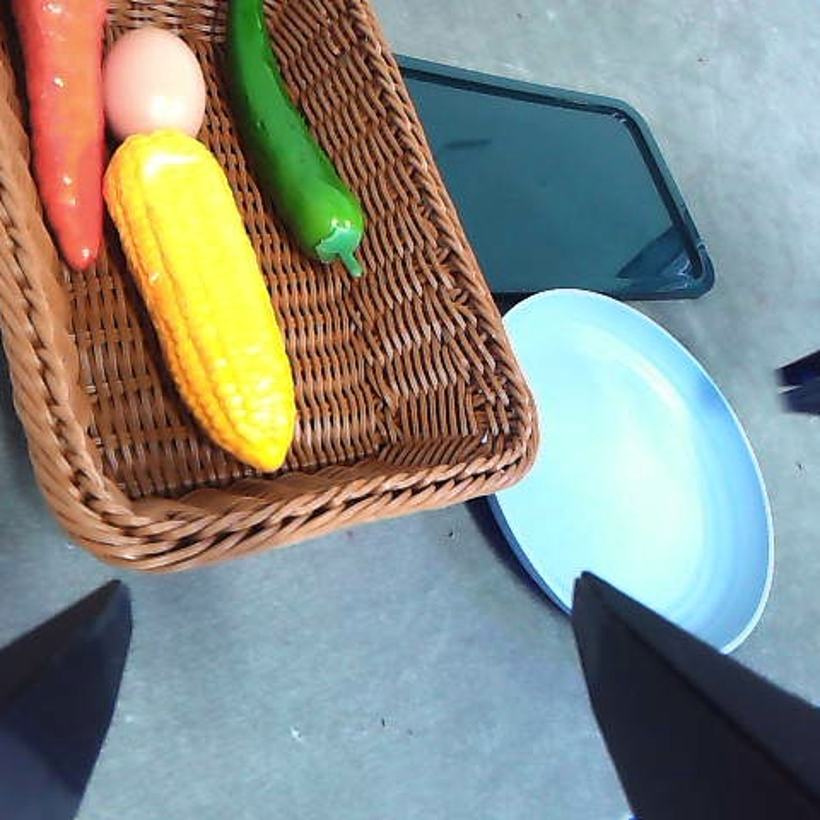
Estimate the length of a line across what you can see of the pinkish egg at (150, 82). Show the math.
True size ≈ 4.1 cm
Opposite edges: (104, 85), (203, 80)
Apparent size = √((203 - 104)² + (85 - 80)²) = 99 px
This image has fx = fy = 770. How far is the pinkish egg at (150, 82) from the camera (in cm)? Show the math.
Depth = focal length × true size / apparent size = 770 × 4.1 / 99 = 31.9 cm
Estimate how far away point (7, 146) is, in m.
0.26
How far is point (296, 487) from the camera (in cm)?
27.0
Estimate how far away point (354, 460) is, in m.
0.34
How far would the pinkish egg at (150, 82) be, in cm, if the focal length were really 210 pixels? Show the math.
Depth = focal length × true size / apparent size = 210 × 4.1 / 99 = 8.7 cm
